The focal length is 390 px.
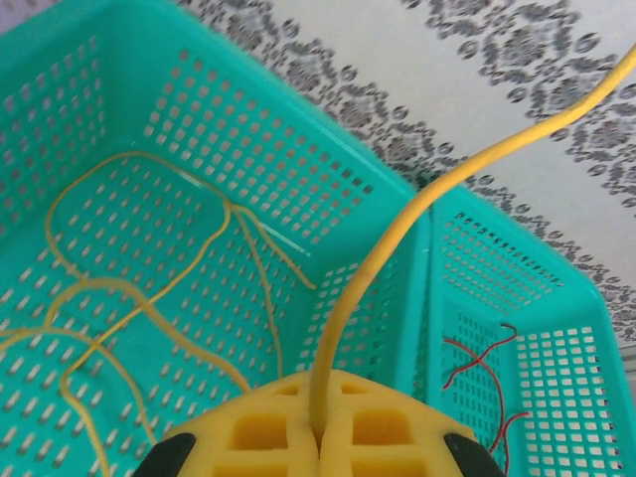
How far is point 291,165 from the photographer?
296mm

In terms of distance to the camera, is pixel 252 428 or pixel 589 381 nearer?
pixel 252 428

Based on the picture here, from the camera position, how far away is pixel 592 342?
15.76 inches

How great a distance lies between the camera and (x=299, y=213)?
0.326m

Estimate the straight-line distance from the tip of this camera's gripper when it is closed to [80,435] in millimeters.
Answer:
190

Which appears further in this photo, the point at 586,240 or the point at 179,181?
the point at 586,240

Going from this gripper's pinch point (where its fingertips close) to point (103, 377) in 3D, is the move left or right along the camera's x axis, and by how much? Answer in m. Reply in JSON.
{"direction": "left", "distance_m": 0.127}

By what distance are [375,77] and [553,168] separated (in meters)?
0.193

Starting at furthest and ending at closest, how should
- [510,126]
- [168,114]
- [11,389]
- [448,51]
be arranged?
1. [510,126]
2. [448,51]
3. [168,114]
4. [11,389]

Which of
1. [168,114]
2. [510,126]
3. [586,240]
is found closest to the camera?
[168,114]

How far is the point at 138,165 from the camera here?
0.297 m

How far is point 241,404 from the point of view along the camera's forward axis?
0.242 feet

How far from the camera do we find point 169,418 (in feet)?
0.784

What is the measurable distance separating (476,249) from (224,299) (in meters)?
0.250

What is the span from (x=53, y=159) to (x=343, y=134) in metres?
0.186

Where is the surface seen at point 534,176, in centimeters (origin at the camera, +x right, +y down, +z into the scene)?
(21.3, -6.5, 38.3)

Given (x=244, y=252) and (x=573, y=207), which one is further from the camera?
(x=573, y=207)

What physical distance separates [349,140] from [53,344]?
0.229m

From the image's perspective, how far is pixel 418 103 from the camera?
0.347m

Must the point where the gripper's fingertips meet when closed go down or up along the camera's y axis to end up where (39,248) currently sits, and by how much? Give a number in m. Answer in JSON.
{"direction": "up", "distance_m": 0.032}

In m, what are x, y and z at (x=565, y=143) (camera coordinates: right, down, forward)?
(0.223, -0.089, 0.348)

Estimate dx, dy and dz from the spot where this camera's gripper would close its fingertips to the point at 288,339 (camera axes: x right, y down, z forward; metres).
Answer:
(-0.024, 0.040, 0.212)

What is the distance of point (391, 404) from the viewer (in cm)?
7.3

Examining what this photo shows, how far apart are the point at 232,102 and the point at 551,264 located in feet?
1.139

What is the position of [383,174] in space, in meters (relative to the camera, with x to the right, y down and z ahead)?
(0.048, -0.051, 0.291)

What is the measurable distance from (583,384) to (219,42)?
447mm

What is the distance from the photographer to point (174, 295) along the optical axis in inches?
10.68
